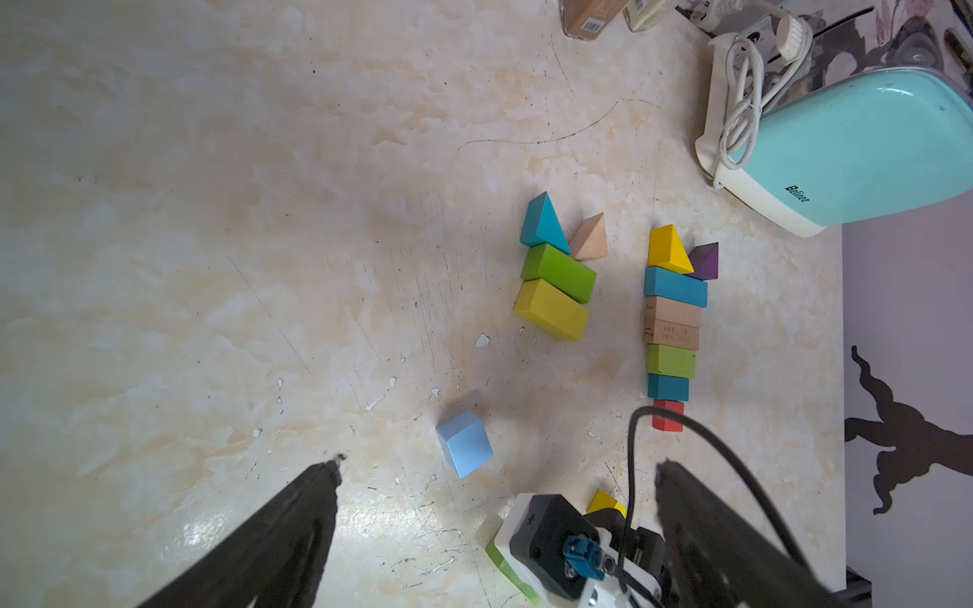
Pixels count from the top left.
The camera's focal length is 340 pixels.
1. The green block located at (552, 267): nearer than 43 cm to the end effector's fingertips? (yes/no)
yes
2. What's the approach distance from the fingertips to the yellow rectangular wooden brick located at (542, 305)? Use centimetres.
around 19.2 cm
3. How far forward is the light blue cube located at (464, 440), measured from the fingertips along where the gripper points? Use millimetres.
around 115 mm
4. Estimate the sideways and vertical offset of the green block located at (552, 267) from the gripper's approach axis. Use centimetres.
right 5.5 cm, down 2.8 cm
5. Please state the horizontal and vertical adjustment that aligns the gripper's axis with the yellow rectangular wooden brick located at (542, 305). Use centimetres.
right 4.6 cm, down 5.3 cm
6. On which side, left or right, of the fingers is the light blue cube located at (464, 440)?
left
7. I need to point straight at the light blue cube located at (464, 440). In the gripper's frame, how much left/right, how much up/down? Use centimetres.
left 1.8 cm, down 11.7 cm
